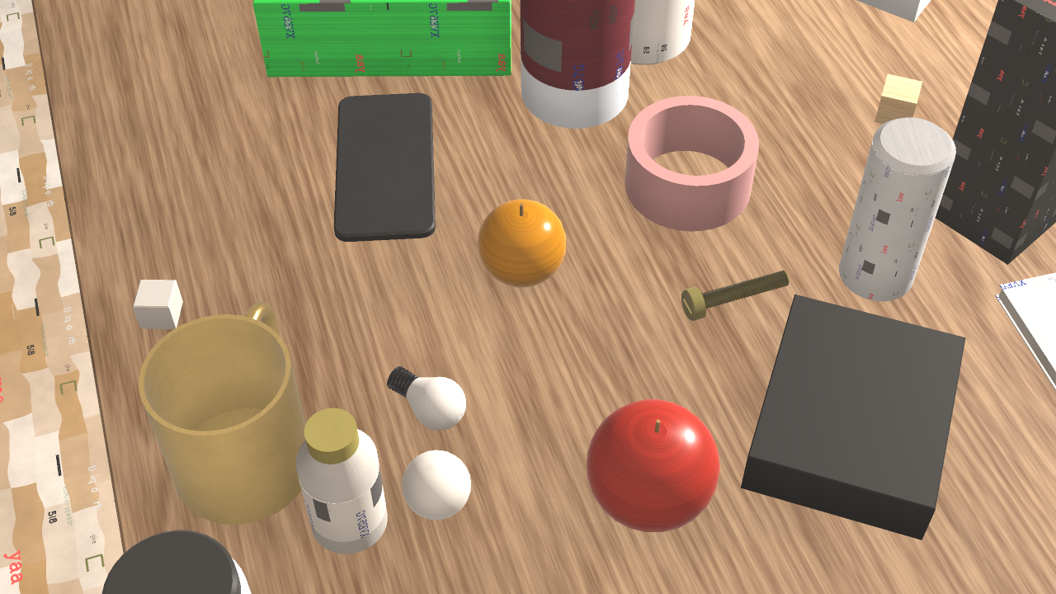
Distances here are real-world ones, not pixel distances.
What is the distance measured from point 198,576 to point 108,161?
0.48 metres

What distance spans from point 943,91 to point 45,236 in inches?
48.96

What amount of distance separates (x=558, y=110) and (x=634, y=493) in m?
0.38

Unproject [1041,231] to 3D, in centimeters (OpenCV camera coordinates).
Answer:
(37.8, -4.8, 98.0)

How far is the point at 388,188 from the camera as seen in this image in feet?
3.31

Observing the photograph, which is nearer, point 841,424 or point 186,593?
point 186,593

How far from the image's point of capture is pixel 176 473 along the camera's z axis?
2.646ft

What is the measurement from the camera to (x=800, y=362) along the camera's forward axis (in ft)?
2.84

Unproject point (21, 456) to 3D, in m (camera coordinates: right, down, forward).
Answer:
(-0.607, 0.191, 1.593)

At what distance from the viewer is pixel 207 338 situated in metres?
0.82

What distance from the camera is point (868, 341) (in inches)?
34.49

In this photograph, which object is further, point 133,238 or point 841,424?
point 133,238

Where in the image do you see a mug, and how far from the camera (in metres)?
[223,393], 0.868 metres

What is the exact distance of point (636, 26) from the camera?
3.530 ft

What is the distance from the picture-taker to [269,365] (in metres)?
0.84

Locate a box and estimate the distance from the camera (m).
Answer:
[384, 37], 1.073 m

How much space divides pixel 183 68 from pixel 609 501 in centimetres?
56.1

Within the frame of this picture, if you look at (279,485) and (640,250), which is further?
(640,250)

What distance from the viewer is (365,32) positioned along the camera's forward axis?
1.07 m
